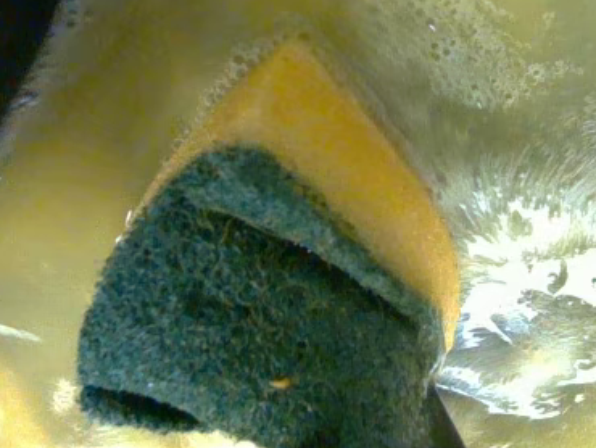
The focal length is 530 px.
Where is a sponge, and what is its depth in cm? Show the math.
Position in the image: (268, 337)
Edge pixels: (242, 439), (333, 81)
Apparent size = sqrt((333 - 242)^2 + (439 - 81)^2) = 369 px
Physical size ≈ 5.1 cm
Depth = focal length * physical size / apparent size = 530 * 5.1 / 369 = 7.3 cm
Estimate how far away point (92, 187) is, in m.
0.082
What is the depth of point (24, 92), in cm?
7.5
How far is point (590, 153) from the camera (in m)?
0.086
